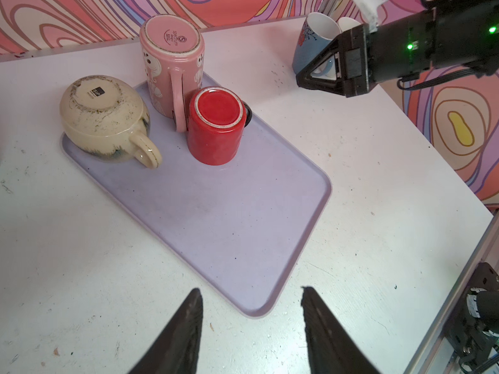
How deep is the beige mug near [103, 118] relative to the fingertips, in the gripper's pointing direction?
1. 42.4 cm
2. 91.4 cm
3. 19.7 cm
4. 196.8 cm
3.

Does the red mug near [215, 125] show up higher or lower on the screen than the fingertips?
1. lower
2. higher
2.

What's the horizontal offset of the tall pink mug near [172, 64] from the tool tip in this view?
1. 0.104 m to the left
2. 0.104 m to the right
1.

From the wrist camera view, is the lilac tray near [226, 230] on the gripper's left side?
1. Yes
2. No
1.

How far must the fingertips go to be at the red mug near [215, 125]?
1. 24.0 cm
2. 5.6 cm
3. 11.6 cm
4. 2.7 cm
1.

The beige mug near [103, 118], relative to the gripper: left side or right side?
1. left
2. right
1.

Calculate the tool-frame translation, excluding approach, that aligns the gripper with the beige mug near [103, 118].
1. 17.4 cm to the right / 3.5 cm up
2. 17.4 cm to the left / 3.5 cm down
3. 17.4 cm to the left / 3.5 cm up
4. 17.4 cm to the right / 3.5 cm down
3.

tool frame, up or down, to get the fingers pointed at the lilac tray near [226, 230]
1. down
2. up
1.

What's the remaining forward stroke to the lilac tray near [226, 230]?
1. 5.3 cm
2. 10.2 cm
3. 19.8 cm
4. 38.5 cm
3.

